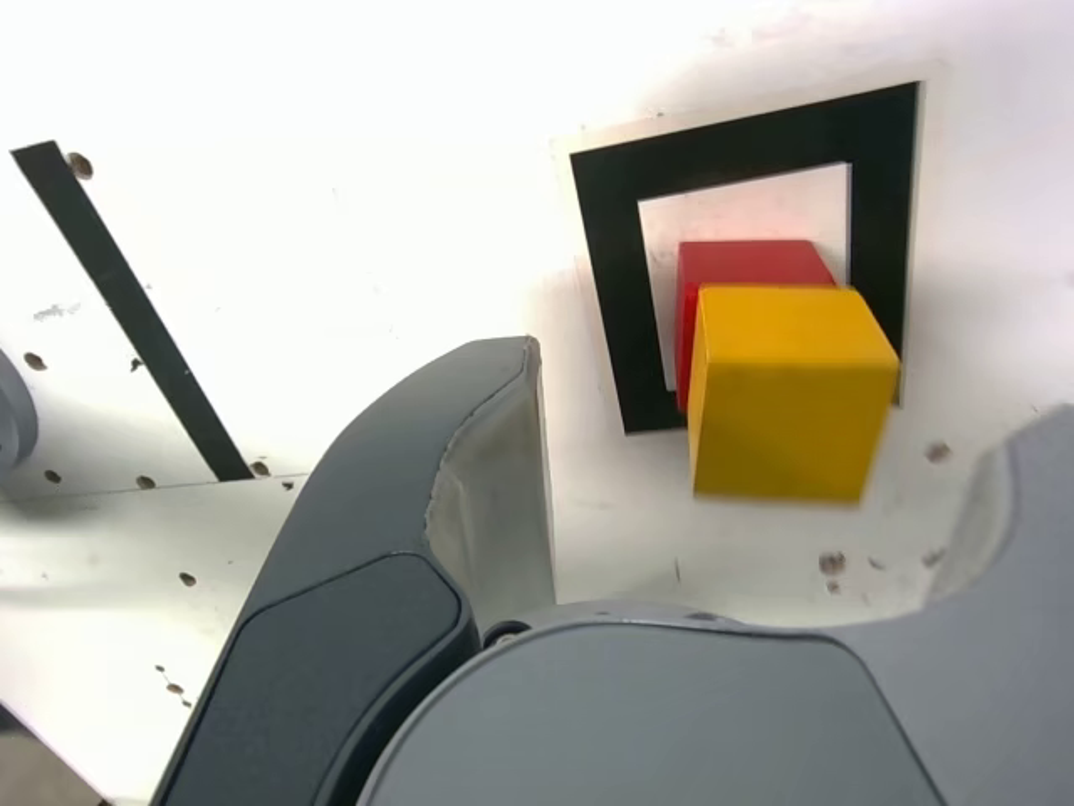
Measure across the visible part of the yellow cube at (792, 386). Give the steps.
Physical size: about 5.4 cm
Opposite edges: (786, 500), (799, 285)
Size in pixels = sqrt((799 - 786)^2 + (500 - 285)^2) = 215 px
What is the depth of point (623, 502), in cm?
27.3
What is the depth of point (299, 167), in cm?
21.4
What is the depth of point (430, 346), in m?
0.245
